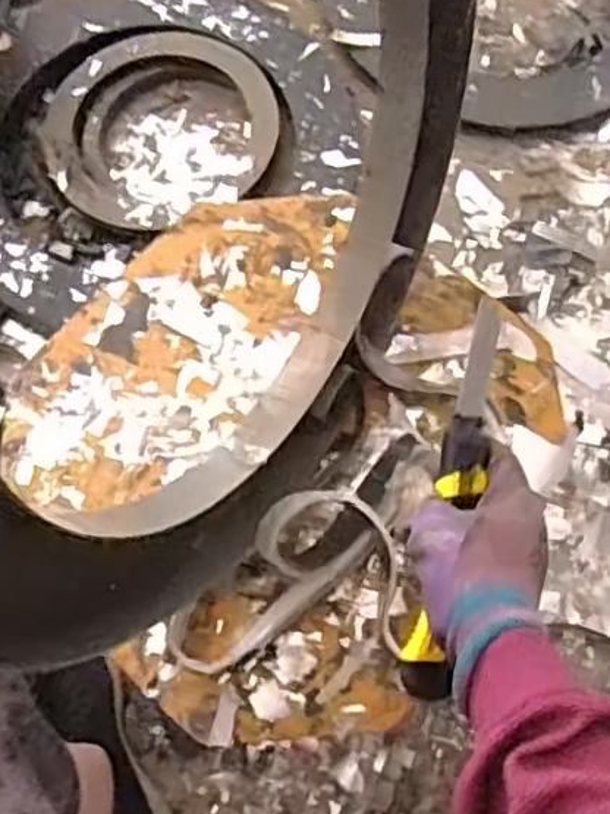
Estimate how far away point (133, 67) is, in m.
0.971
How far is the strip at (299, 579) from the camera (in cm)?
56.5
